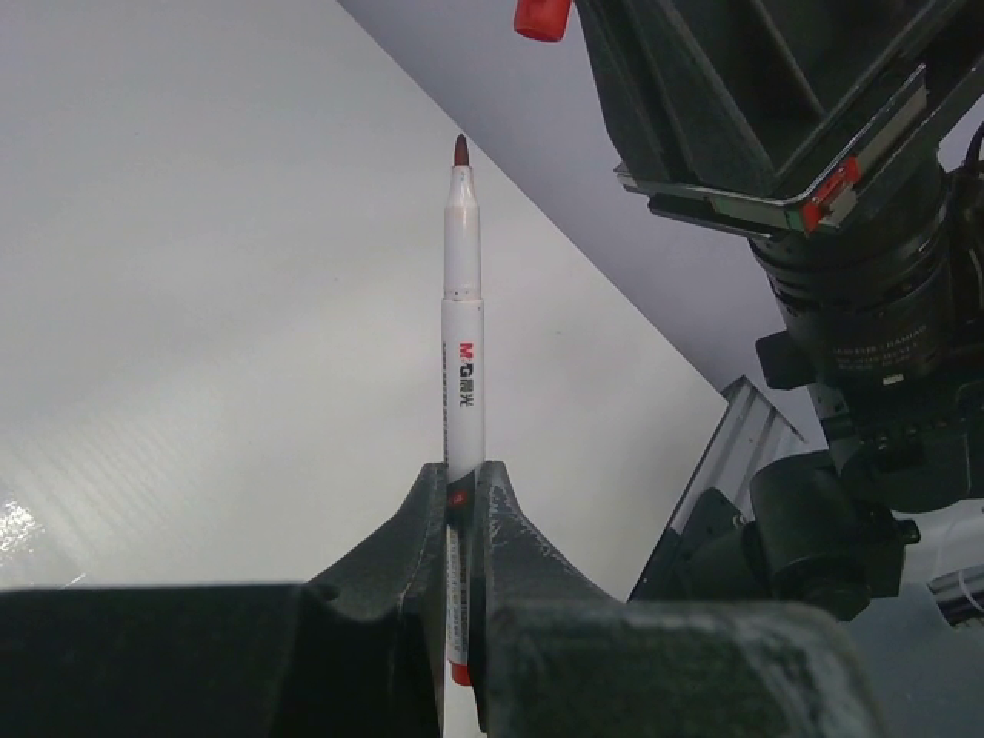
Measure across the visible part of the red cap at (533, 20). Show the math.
Physical span ≈ 1.1 cm
Edge pixels: (514, 20), (566, 20)
Apparent span = 566 − 514 = 52 px
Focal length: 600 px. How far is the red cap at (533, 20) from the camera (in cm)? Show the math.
Depth = focal length × physical span / apparent span = 600 × 1.1 / 52 = 12.7 cm
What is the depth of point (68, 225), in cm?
33.7
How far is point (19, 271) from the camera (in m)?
0.307
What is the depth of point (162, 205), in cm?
38.1
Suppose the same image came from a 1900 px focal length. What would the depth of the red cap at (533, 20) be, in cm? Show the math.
Depth = focal length × physical span / apparent span = 1900 × 1.1 / 52 = 40.2 cm
